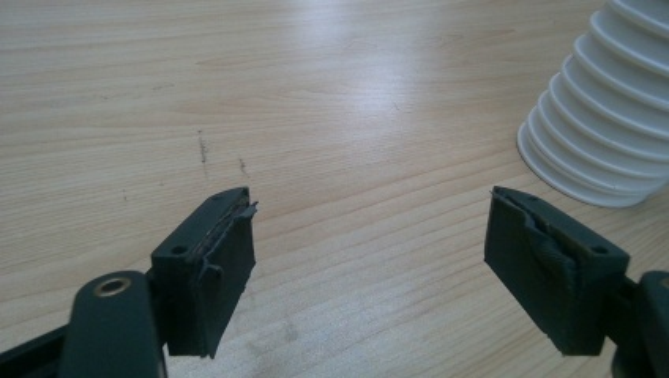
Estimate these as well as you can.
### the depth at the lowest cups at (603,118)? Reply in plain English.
The estimated depth of the lowest cups at (603,118) from the camera is 0.180 metres.

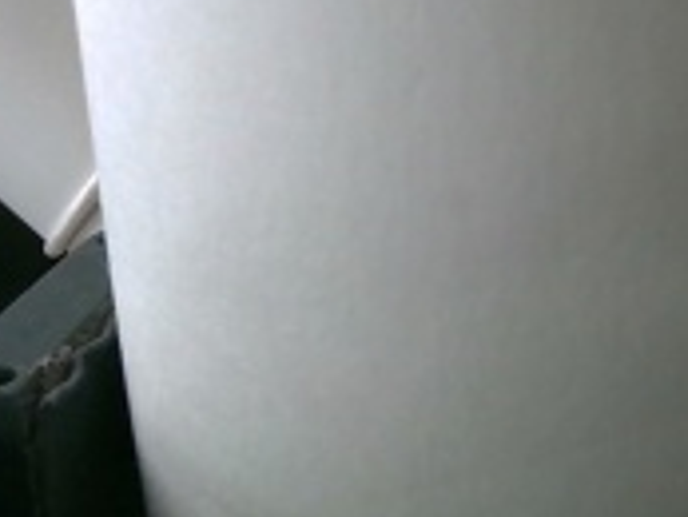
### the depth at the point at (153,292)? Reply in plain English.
The estimated depth of the point at (153,292) from the camera is 0.065 metres.

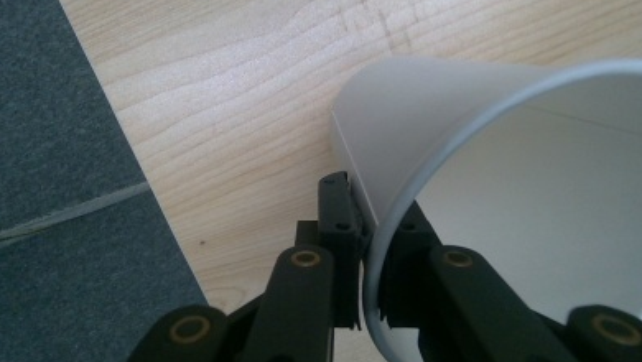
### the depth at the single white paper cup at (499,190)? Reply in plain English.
The estimated depth of the single white paper cup at (499,190) from the camera is 0.161 metres.

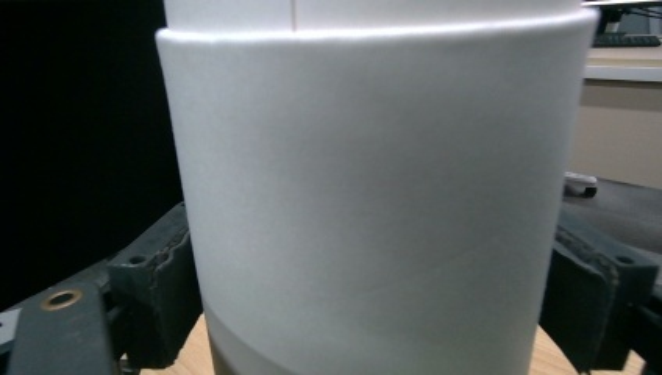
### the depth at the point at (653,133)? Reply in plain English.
The estimated depth of the point at (653,133) from the camera is 1.102 metres.

